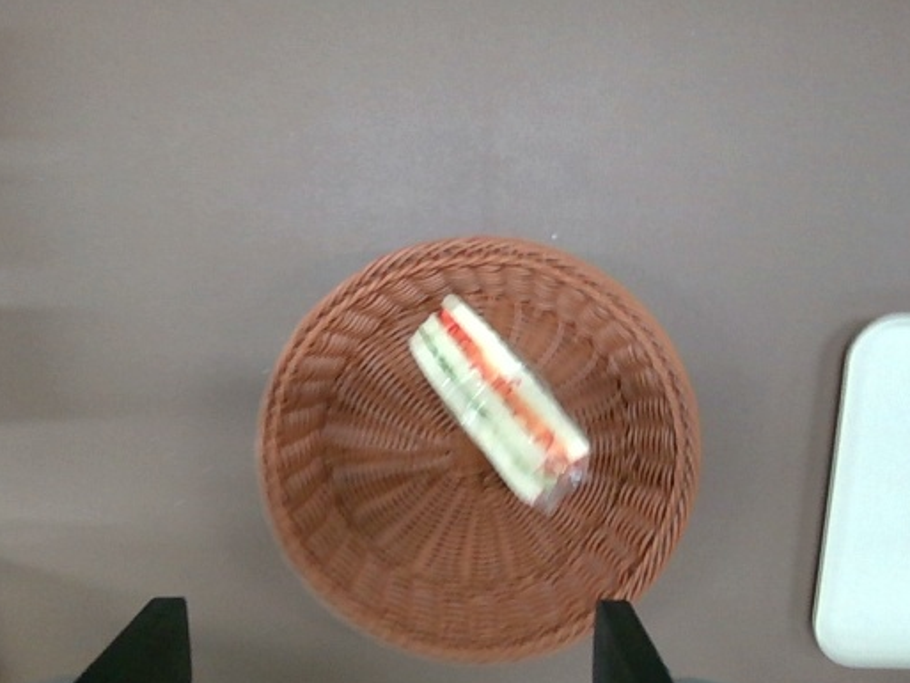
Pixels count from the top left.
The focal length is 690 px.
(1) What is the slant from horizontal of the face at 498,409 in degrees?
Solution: 42
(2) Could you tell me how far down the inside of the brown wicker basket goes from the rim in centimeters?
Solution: 4.5
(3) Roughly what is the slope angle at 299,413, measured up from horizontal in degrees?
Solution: 60
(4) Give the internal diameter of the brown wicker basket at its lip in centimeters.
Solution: 27.4
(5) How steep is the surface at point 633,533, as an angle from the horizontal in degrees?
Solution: 58
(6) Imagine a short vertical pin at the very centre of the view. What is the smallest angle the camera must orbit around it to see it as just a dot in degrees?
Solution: 6
